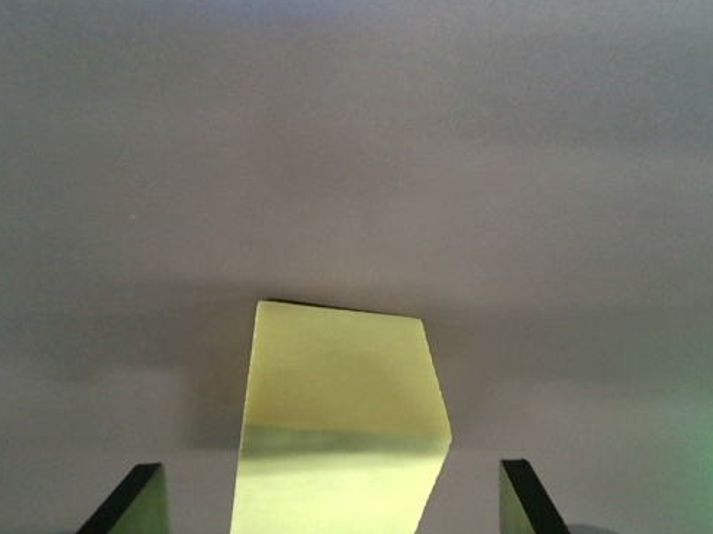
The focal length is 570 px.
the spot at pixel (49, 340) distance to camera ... 220 millimeters
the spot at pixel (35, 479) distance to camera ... 265 millimeters
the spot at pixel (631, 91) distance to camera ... 168 millimeters
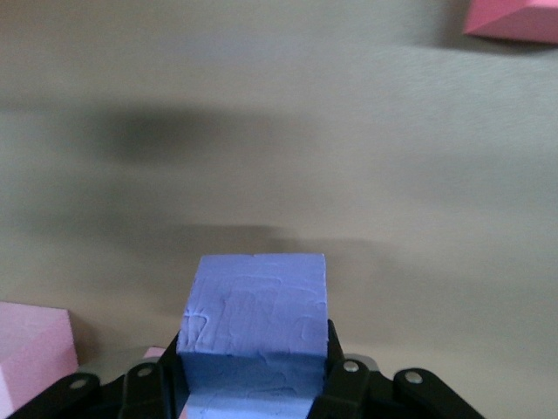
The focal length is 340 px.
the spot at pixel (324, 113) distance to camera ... 196 millimeters
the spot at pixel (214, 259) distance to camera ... 169 millimeters
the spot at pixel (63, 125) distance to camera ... 218 millimeters
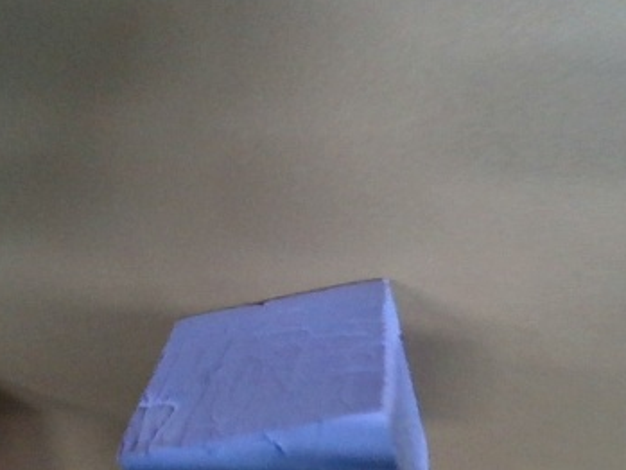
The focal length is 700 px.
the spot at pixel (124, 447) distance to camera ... 143 millimeters
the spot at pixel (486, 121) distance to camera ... 170 millimeters
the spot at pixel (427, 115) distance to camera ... 170 millimeters
